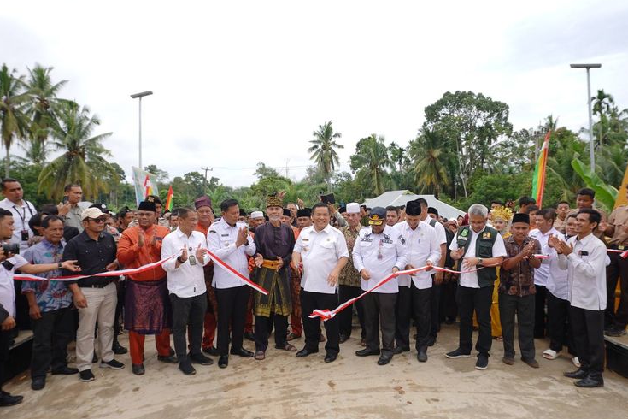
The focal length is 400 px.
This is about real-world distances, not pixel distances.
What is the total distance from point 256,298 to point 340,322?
4.54 feet

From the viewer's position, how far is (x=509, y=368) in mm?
4726

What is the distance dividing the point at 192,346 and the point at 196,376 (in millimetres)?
452

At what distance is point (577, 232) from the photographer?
14.1 feet

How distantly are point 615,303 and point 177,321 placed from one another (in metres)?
5.64

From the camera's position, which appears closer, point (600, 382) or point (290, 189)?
point (600, 382)

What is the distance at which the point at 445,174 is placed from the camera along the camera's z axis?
37203 millimetres

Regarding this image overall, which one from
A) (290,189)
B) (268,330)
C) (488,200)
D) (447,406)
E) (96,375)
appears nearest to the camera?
(447,406)

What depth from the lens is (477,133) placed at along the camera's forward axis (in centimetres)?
3836

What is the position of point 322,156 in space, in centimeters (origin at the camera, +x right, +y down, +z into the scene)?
(94, -584, 4394)

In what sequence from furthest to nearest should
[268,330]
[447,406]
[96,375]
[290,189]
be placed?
1. [290,189]
2. [268,330]
3. [96,375]
4. [447,406]

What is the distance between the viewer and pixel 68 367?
4840 mm

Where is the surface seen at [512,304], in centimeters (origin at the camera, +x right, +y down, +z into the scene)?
(240, 115, 486)

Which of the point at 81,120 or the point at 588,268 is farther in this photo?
the point at 81,120

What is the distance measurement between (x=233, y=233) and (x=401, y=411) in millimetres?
2778

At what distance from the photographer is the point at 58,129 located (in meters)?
28.7

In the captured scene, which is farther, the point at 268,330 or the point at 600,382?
the point at 268,330

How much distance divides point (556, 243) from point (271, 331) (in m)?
4.04

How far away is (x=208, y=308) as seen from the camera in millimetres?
5482

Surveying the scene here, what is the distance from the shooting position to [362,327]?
19.2ft

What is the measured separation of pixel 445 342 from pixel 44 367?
5003 mm

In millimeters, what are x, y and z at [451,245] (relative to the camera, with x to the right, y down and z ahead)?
(1759, 464, 5137)

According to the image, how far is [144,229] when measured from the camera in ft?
16.0
